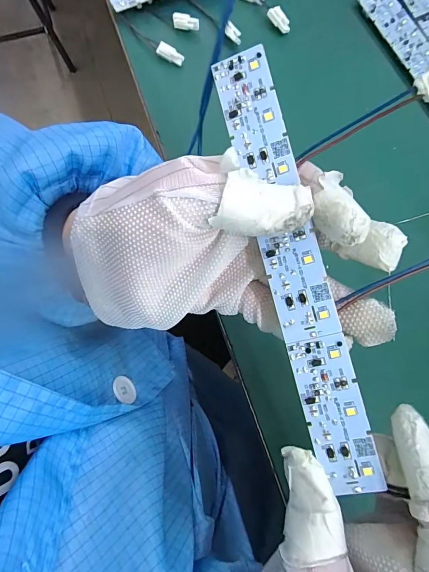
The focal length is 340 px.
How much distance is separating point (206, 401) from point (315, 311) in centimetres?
29.6

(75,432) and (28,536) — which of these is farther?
(75,432)

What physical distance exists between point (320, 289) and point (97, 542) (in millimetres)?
160

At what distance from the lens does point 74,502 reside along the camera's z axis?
0.577 ft

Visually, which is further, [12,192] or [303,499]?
[12,192]

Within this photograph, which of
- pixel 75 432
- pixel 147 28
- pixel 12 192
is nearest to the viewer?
pixel 12 192

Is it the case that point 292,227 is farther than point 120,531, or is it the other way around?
point 120,531

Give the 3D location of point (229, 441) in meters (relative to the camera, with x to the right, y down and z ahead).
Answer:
(0.017, 0.174, 0.384)

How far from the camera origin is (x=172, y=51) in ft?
1.023

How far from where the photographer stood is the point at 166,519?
17.8cm

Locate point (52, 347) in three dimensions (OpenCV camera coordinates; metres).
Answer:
(-0.089, 0.034, 0.188)

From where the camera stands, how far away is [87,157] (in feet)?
0.580

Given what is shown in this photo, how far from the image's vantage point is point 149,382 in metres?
0.250

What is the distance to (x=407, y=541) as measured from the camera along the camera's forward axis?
0.442 ft

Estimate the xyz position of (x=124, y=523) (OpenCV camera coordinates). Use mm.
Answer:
(-45, 117, 170)

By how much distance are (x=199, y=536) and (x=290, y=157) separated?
0.805 ft

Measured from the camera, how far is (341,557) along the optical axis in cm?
13.0

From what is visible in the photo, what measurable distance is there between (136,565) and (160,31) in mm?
407

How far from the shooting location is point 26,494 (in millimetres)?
148

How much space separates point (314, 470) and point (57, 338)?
0.148 metres

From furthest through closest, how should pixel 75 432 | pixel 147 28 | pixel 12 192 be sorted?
pixel 147 28
pixel 75 432
pixel 12 192

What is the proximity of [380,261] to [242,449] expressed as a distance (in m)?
0.305

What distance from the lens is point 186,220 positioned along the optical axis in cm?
13.6
